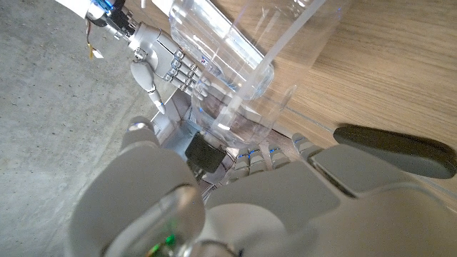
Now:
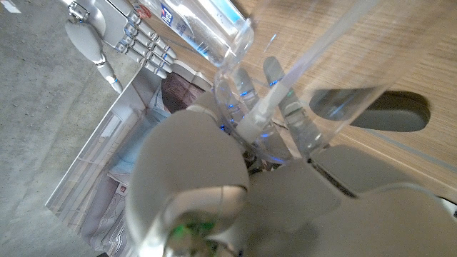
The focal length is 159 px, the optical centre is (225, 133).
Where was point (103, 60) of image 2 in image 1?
[153, 88]
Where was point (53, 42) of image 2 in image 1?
[117, 66]
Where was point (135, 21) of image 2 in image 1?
[179, 56]
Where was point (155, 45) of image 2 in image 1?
[193, 73]
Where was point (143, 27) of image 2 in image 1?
[185, 60]
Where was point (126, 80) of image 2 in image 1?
[167, 95]
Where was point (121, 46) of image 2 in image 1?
[167, 76]
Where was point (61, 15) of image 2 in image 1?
[124, 45]
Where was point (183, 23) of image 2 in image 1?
[218, 69]
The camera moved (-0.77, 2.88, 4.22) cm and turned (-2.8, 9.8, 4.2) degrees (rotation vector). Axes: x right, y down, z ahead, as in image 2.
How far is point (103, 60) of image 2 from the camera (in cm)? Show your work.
In image 1: (153, 88)
Lens distortion: small, but non-square pixels can throw off triangulation
Depth by eye ≈ 34.0 cm
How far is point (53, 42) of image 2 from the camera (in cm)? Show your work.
In image 1: (117, 66)
Lens distortion: small, but non-square pixels can throw off triangulation
Depth by eye ≈ 57.4 cm
